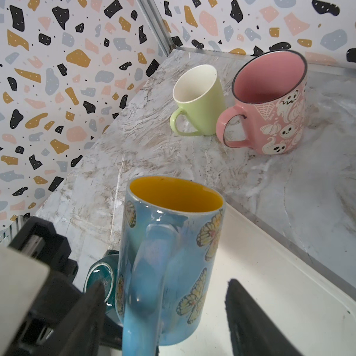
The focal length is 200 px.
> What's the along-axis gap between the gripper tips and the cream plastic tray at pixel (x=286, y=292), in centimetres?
~9.4 cm
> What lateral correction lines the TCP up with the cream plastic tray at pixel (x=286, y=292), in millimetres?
148 mm to the right
